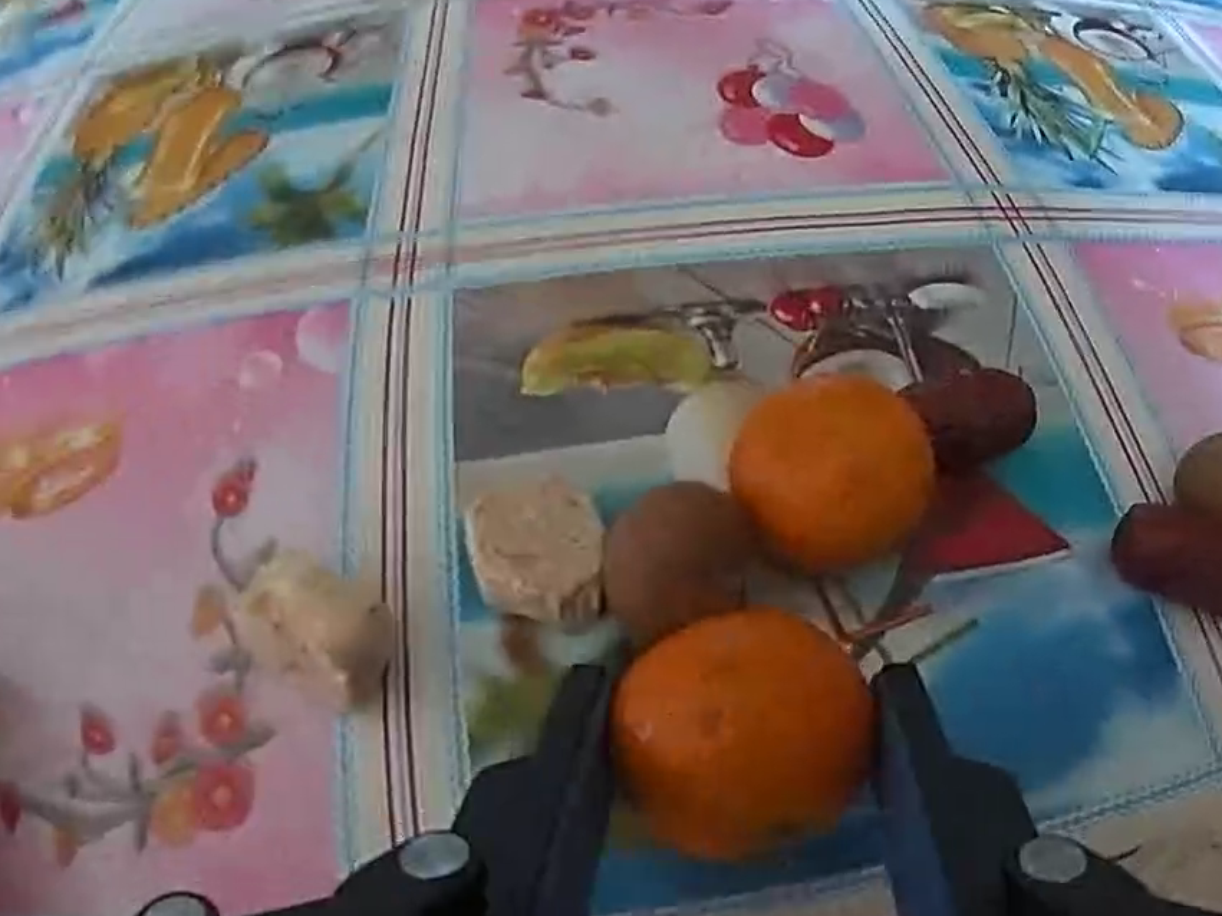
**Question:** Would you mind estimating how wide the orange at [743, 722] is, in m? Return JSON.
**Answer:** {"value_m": 0.033}

